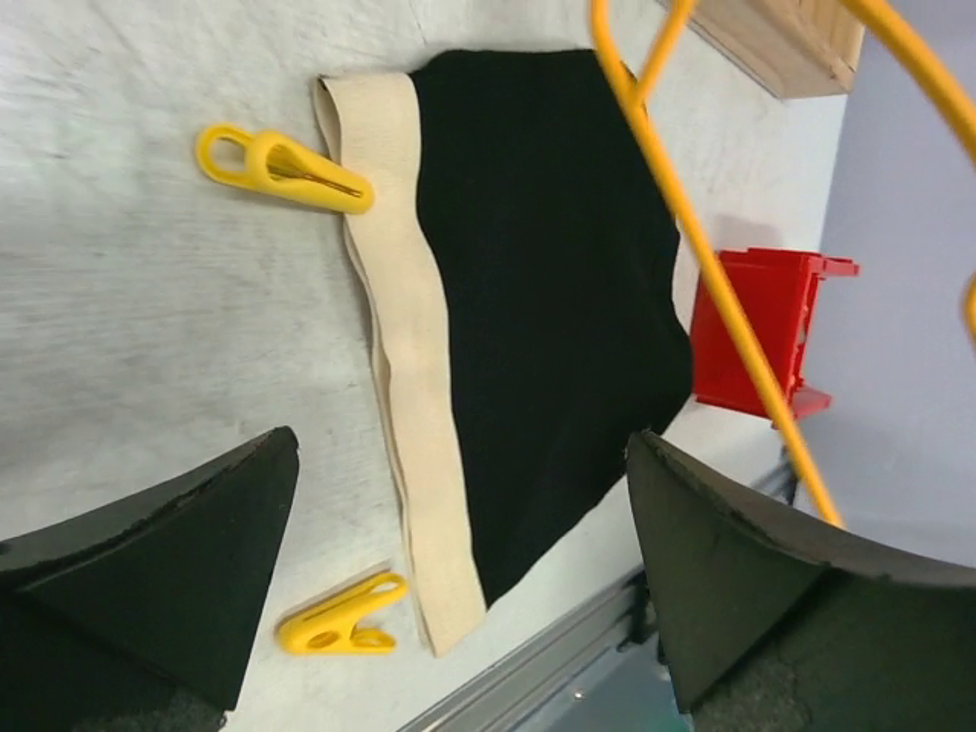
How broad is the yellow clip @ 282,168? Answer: About 1.6 centimeters
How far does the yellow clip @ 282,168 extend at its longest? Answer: About 5.6 centimeters
